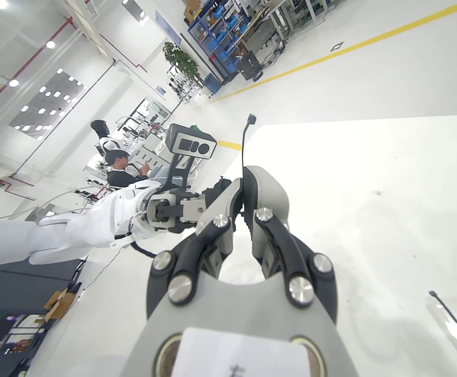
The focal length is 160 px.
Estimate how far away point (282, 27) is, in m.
3.286
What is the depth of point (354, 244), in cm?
26.7
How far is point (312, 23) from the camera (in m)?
2.803
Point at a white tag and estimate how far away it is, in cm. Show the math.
Pixel: (207, 352)
Opposite edges: (178, 352), (306, 352)
Size in pixels = 306 - 178 = 128 px
Physical size ≈ 3.5 cm
Distance from the camera = focal length * physical size / size in pixels = 160 * 3.5 / 128 = 4.4 cm
